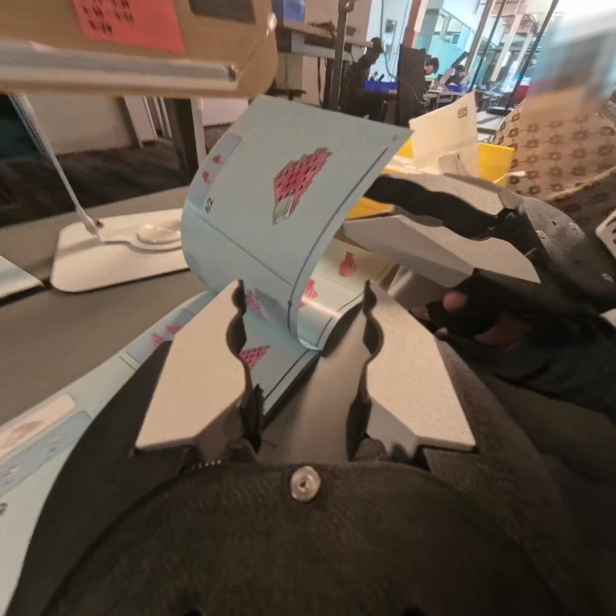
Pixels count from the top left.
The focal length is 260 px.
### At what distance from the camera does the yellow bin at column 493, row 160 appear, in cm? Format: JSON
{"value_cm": 38.3}

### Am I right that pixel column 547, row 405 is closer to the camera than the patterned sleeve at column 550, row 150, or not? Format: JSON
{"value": true}

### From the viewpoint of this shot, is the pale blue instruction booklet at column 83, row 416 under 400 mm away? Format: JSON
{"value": true}

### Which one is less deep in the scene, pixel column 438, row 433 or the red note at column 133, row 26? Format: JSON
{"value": "pixel column 438, row 433"}

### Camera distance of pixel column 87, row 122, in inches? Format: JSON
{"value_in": 112.0}

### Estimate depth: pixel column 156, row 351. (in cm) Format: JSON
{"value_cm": 8.6}

